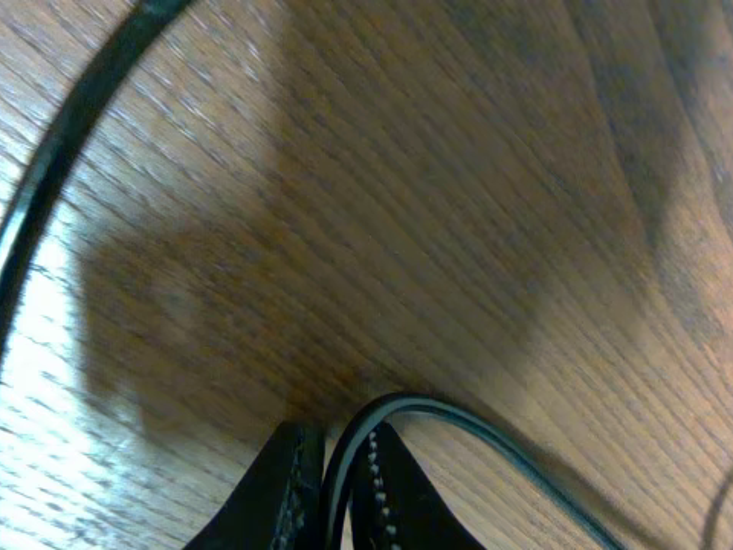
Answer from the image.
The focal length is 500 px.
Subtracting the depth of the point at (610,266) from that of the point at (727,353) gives 2 cm.
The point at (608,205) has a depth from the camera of 10 cm.
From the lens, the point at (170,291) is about 8 cm away.
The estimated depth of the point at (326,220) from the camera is 9 cm.
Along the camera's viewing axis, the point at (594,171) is 10 cm out.
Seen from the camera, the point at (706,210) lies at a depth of 11 cm.
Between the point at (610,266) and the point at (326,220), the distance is 6 cm.
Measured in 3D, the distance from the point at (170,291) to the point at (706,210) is 11 cm.
